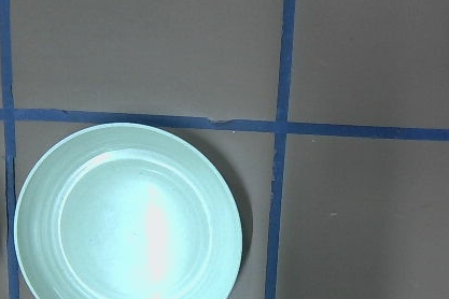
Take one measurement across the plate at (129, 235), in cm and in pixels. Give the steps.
Real size ~ 19.4 cm
Edges: (16, 219), (241, 250)
Size in the image = sqrt((241 - 16)**2 + (250 - 219)**2) = 227 px
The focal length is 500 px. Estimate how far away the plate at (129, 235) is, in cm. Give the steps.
Distance = focal length * real size / size in the image = 500 * 19.4 / 227 = 42.7 cm
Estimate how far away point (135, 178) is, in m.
0.44
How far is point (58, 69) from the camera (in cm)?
42.8
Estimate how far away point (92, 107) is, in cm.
43.3
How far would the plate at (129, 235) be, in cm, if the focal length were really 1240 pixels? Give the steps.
Distance = focal length * real size / size in the image = 1240 * 19.4 / 227 = 106.0 cm
